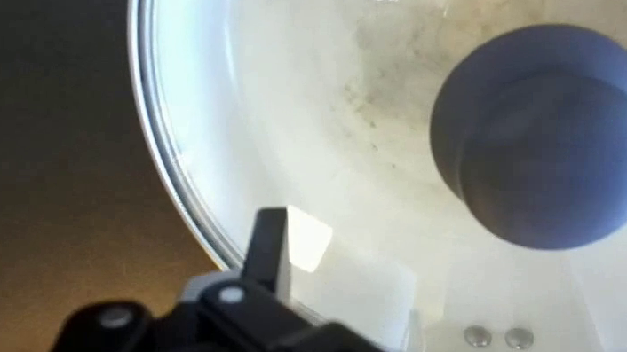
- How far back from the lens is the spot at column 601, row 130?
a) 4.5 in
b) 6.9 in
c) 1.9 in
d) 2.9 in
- b)
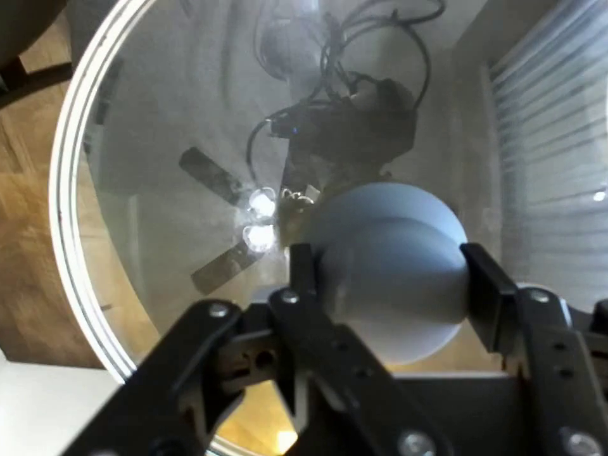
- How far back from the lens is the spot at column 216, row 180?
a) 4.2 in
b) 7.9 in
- b)
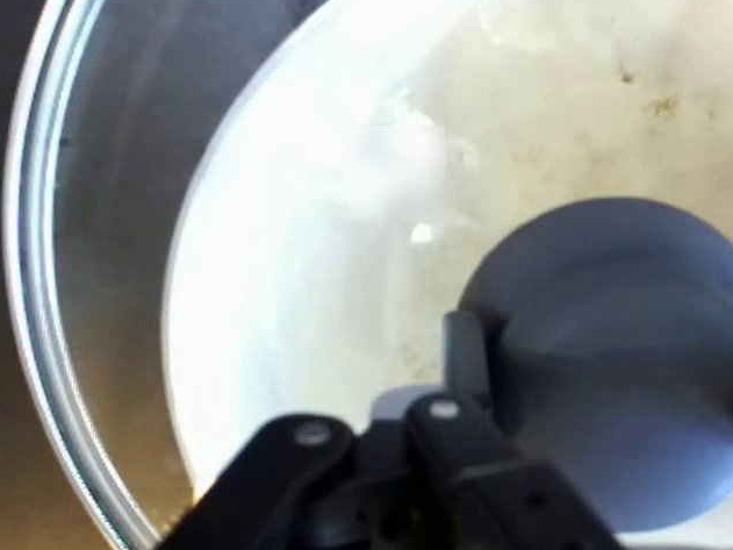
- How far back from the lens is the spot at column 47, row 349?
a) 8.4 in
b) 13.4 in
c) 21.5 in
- a)
